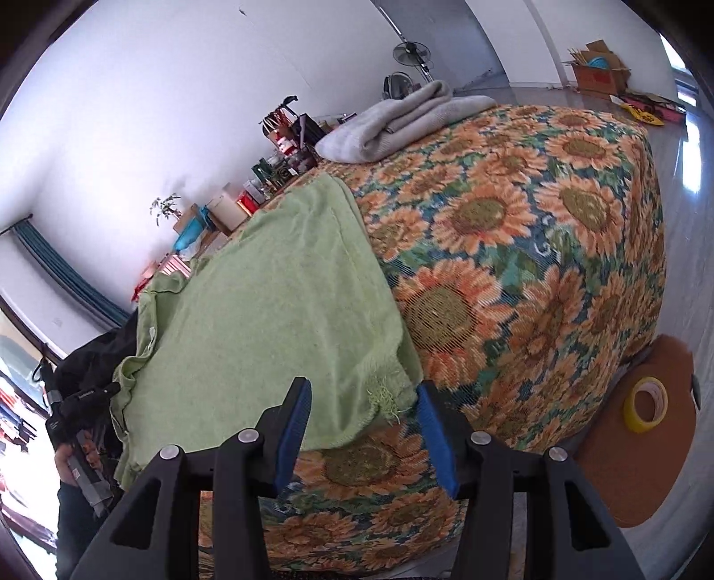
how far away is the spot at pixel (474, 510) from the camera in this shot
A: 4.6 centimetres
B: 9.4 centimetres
A
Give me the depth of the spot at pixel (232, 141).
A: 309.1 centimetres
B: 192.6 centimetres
B
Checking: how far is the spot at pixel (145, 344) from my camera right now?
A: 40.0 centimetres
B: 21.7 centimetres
A
